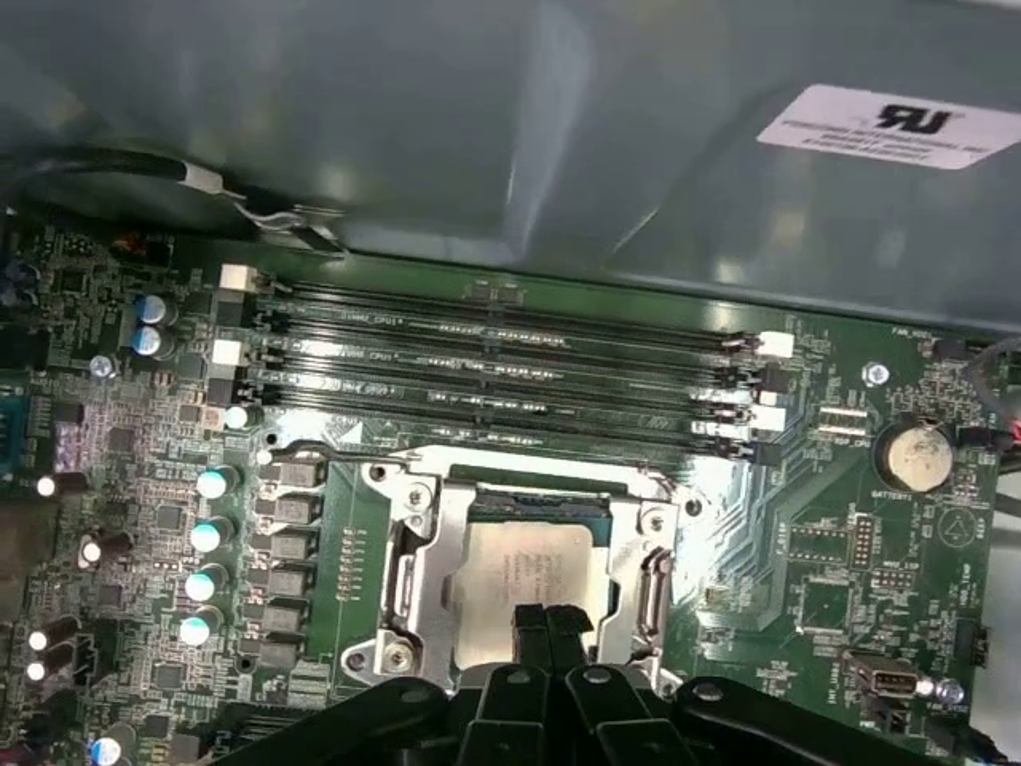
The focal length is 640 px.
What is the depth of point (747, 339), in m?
0.180
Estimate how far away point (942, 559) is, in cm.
19.4
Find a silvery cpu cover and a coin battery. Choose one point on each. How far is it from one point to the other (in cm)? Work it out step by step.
Silvery cpu cover: at (418, 562), depth ≈ 17.6 cm
Coin battery: at (913, 455), depth ≈ 18.7 cm
Gap in the image plane ≈ 14.9 cm
Depth gap = 18.7 - 17.6 = 1.1 cm
Total distance = √(gap in the image plane² + depth gap²) = √(14.9² + 1.1²) = 14.9 cm
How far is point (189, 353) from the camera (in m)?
0.183
